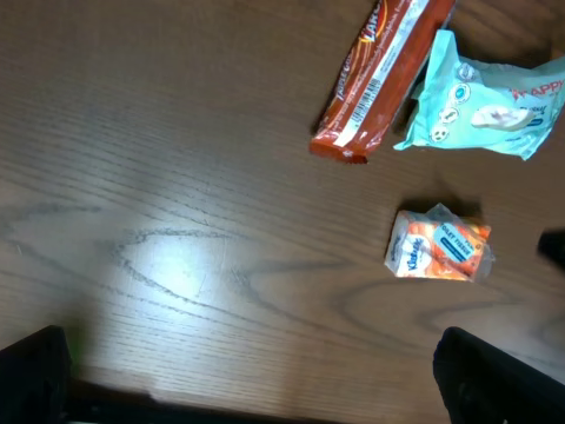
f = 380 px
Prompt: please estimate depth for the spot at pixel (377, 360)
Round it. Don't use digits.
Response: Sixteen inches

Prompt: How far is the spot at pixel (304, 79) from where the picture was taken? Round it. Don't use digits.
Response: Eleven inches

Prompt: How far does the camera sit from the spot at pixel (231, 179)? Round it. Don't use digits.
Response: Twelve inches

Prompt: Depth to the spot at pixel (347, 87), please. Round it. Don't use digits.
Response: Eleven inches

Prompt: camera to the spot at pixel (37, 287) distance pls
Round it. Don't use digits.
Response: Twelve inches

Prompt: distance camera the spot at pixel (90, 320)
Round it. Don't use digits.
Response: Thirteen inches

